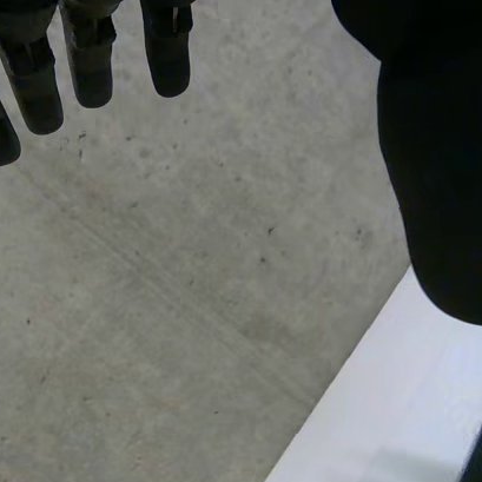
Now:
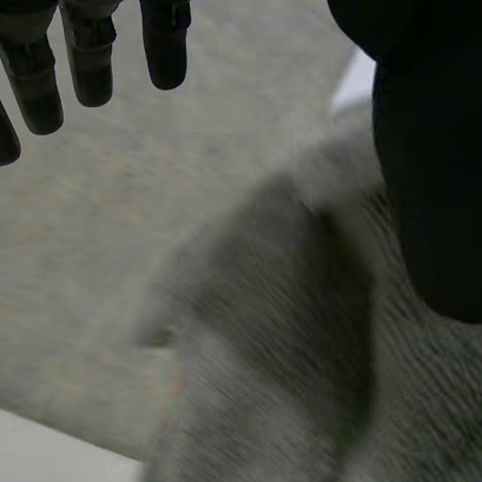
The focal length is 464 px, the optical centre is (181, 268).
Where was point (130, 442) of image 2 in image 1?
out of view
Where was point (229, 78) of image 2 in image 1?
[166, 429]
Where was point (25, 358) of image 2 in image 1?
out of view
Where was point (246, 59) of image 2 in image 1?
[188, 412]
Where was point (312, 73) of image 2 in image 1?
[256, 435]
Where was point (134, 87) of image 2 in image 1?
[68, 425]
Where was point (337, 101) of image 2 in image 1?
[275, 475]
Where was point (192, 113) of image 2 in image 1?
[121, 459]
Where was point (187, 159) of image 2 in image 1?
out of view
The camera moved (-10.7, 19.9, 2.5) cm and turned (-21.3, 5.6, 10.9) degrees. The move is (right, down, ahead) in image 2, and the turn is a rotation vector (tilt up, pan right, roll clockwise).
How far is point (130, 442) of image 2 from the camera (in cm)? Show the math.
Same point in image 1: out of view, so can't triangulate
Depth ≈ 54.3 cm
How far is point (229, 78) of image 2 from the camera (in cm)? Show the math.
Same point in image 1: (166, 429)
Lens distortion: small
Without the rotation = (166, 429) rotated by (21.3, -5.6, -10.9) degrees = (135, 256)
Parallax in y = 256 − 78 = 178 px
Pixels from centre = 256 − 268 = -12 px
Depth = (focal length × move down − pixels from centre × move ahead) ÷ parallax = (464 × 19.9 − (-12) × 2.5) ÷ 178 = (9233.6 − (-30)) ÷ 178 = 9263.6 ÷ 178 = 52.0 cm
